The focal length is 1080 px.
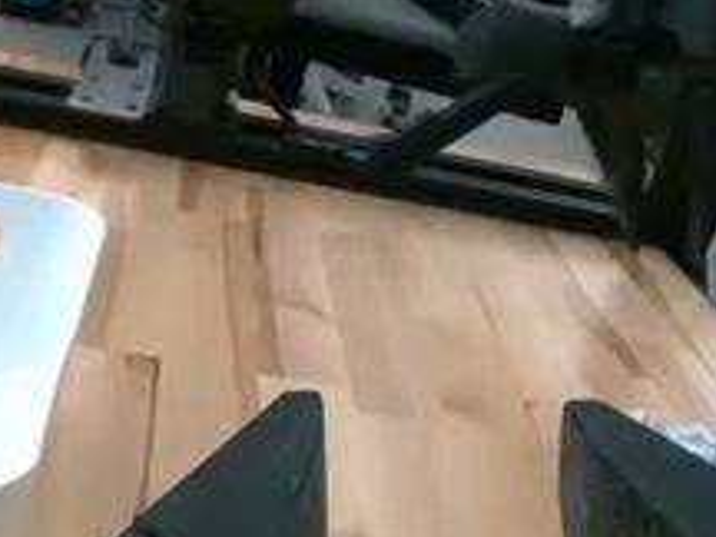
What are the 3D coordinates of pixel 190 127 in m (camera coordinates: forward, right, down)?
(0.779, -0.122, -0.102)

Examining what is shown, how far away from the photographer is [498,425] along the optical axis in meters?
0.551

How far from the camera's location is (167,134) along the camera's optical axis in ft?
2.541

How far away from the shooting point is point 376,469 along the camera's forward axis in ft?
1.618

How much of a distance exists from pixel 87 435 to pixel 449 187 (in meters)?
0.407

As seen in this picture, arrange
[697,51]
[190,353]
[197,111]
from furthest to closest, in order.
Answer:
[197,111]
[190,353]
[697,51]

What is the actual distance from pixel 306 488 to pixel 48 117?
2.310 feet

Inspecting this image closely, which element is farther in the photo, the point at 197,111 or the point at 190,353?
the point at 197,111

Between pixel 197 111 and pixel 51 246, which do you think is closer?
pixel 51 246

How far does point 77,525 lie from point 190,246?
0.838 ft

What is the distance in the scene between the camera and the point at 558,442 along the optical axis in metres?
0.551

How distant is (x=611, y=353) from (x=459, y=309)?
0.094 meters

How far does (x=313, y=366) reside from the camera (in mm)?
558

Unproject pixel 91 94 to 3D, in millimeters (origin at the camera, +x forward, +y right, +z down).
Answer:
(777, -194, -126)

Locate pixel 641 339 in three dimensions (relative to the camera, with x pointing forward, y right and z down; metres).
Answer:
(0.669, 0.176, 0.044)

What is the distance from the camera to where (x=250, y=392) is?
52.3cm

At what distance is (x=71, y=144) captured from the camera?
2.391 ft

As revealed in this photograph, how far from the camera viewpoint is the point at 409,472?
49.7cm

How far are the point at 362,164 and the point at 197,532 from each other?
2.347 feet

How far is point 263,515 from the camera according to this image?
7.8 centimetres

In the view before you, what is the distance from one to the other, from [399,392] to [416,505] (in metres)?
0.089

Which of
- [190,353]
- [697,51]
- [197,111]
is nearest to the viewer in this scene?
[697,51]
